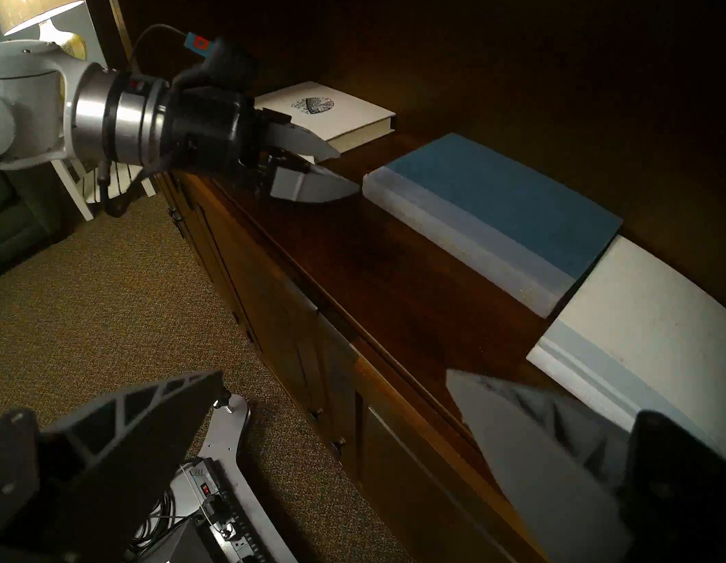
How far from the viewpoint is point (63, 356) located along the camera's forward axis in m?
1.078

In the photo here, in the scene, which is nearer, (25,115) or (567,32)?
(25,115)

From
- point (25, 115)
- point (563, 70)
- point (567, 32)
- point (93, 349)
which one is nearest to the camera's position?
point (25, 115)

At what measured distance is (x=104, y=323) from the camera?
118.8 cm

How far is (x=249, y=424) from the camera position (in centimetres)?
95.5

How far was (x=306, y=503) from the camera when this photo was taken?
2.691 ft

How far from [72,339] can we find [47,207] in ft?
2.675

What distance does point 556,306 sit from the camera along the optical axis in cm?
28.7

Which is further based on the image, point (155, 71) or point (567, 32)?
point (155, 71)

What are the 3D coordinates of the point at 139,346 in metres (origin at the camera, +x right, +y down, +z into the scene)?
(-0.824, 0.243, 1.124)

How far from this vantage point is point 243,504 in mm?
738

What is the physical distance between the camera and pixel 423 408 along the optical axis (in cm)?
24.9

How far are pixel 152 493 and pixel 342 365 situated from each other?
0.250 metres

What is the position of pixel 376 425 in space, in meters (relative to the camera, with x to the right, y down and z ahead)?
(0.015, 0.145, 0.330)

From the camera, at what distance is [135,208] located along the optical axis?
5.548 ft

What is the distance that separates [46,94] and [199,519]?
85.7 centimetres

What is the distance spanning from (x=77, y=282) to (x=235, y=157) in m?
1.635

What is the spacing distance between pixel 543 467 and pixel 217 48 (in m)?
0.299

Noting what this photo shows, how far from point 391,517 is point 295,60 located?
34.19 inches

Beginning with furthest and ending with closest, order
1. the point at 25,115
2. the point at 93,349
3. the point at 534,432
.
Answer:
the point at 93,349
the point at 25,115
the point at 534,432

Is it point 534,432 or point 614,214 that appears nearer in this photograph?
point 534,432

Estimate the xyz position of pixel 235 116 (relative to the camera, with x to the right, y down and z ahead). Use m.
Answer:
(-0.099, -0.130, 0.246)

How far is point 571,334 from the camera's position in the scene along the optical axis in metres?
0.257
